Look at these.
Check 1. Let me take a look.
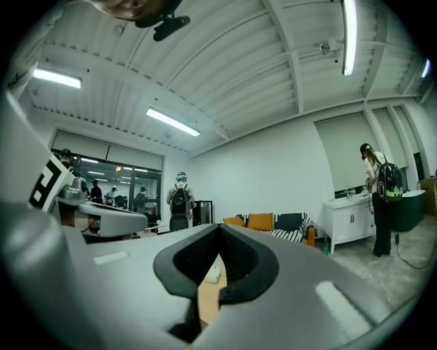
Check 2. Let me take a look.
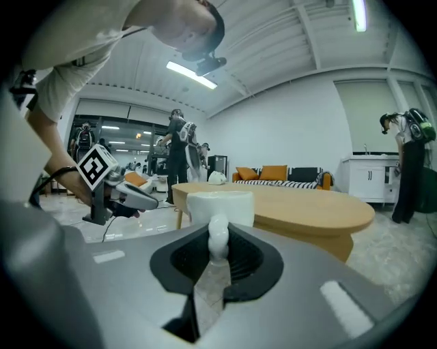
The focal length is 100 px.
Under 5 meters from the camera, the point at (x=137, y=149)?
Yep
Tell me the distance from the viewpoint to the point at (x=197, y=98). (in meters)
~2.85 meters
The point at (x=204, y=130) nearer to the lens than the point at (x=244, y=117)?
Nope
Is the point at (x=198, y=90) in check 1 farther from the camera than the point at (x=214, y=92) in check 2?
Nope
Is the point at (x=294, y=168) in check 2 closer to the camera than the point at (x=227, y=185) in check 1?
Yep
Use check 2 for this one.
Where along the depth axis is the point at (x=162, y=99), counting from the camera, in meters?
~2.63 meters
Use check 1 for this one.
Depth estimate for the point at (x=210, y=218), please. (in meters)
~2.84 meters
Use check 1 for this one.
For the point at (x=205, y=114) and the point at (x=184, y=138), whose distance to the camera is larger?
The point at (x=184, y=138)
